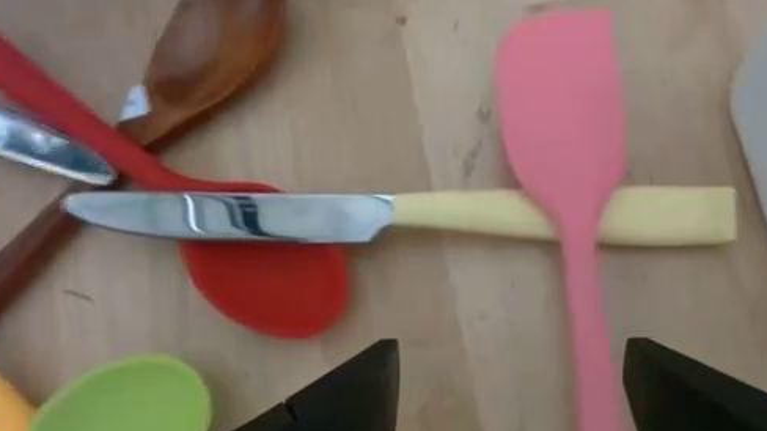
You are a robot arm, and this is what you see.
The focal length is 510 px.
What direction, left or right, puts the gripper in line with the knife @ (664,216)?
Right for the knife @ (664,216).
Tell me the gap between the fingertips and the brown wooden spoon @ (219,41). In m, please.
Estimated at 0.164 metres.
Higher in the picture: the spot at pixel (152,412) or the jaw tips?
In the picture, the jaw tips appear higher than the spot at pixel (152,412).
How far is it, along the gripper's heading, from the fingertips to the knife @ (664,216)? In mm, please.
Approx. 69 millimetres.
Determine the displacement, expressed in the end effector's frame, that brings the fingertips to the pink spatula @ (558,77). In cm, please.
Move the gripper 2.2 centimetres to the right, 5.7 centimetres up and 8.3 centimetres forward.
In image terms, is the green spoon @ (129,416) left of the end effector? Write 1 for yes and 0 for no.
1
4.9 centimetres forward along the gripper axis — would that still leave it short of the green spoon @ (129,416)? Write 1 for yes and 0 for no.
0
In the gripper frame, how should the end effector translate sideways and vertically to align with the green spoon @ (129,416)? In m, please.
The sideways and vertical offset from the gripper's axis to the green spoon @ (129,416) is 0.115 metres to the left and 0.043 metres down.
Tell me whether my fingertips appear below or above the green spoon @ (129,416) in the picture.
The fingertips appear above the green spoon @ (129,416) in the picture.
